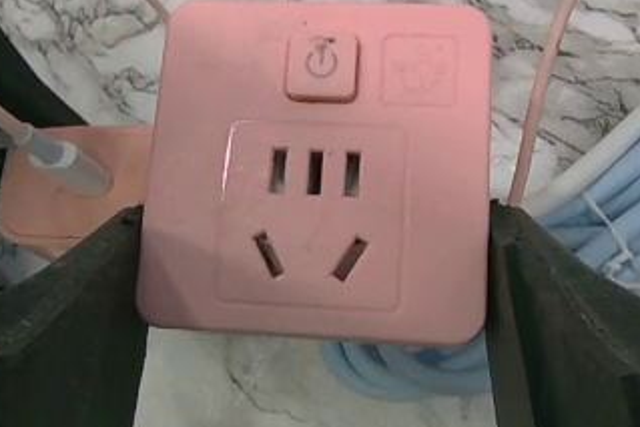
- the plug at pixel (x=317, y=195) width across: 57 mm
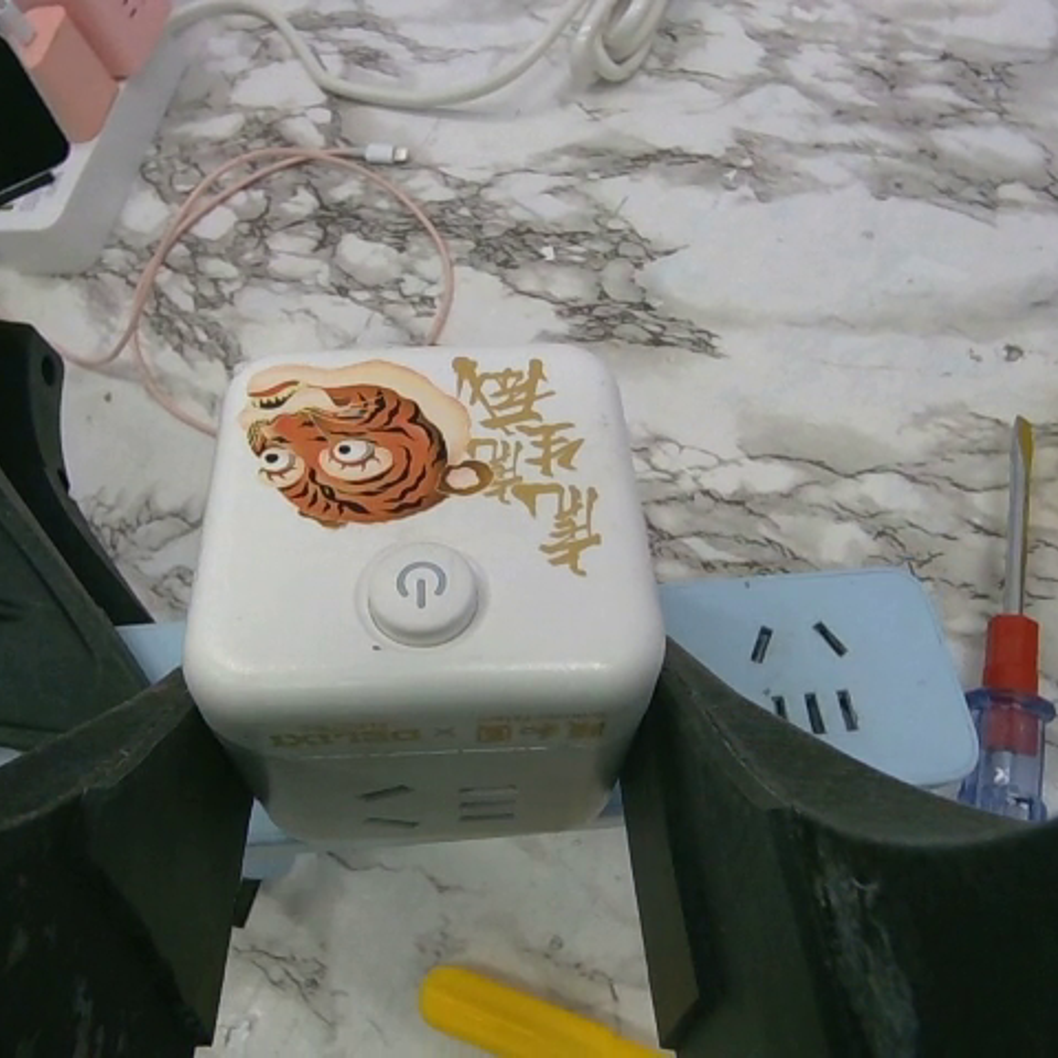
- the white cube socket at pixel (x=424, y=622) width across: 54 mm
